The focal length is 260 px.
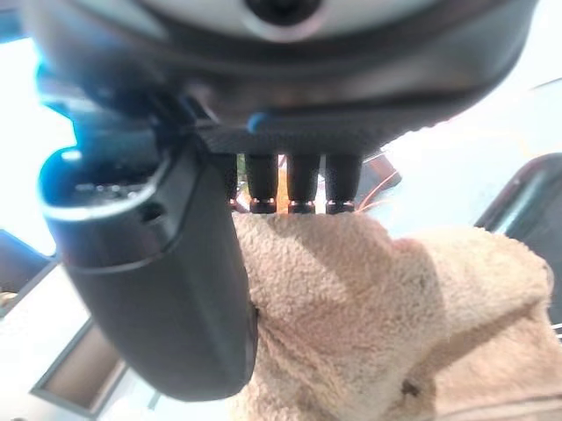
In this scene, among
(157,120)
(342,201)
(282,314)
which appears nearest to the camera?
(157,120)

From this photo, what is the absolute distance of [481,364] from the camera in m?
0.098

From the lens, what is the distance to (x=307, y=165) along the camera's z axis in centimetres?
13.2

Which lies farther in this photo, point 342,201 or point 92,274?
point 342,201

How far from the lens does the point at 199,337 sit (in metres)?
0.069

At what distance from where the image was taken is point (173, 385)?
76 millimetres

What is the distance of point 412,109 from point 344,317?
61 millimetres

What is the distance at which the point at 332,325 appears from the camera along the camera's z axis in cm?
8.3

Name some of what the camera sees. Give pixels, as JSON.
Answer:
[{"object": "cloth", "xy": [369, 316]}]

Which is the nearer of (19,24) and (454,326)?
(19,24)

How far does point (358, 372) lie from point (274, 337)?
0.030m

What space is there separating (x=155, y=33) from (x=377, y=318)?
0.299 ft

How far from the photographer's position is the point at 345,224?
9.3 cm

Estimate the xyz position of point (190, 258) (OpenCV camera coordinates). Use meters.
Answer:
(-0.020, 0.009, 0.060)

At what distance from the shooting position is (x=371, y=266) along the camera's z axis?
8.7 cm

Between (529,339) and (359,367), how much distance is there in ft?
0.225

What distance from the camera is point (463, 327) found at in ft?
0.321

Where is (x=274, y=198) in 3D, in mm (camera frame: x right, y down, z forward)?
(-4, -11, 143)
